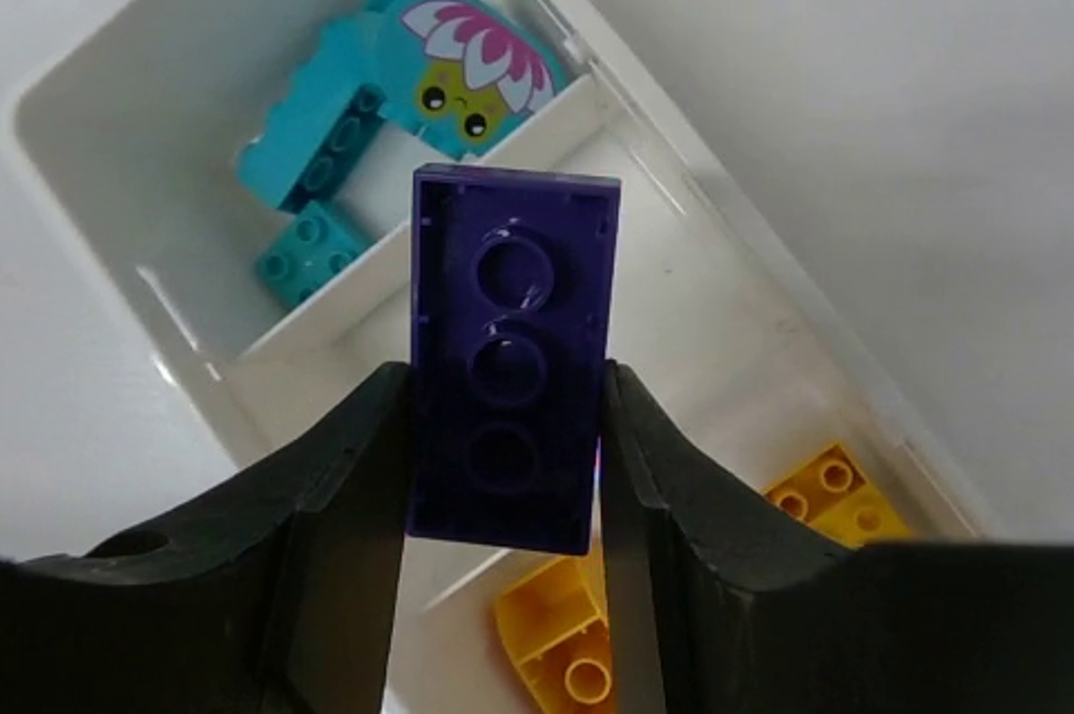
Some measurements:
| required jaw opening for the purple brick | 2.8 cm |
